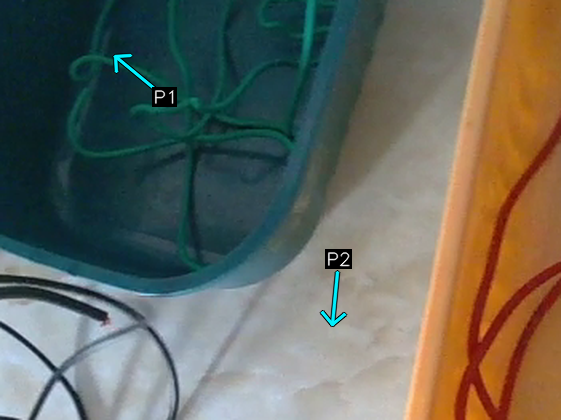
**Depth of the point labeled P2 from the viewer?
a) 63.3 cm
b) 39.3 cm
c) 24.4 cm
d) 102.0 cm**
c)

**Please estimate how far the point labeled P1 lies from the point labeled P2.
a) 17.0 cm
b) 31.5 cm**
a)

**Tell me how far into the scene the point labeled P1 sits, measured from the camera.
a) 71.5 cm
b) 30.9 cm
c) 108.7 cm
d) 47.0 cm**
b)

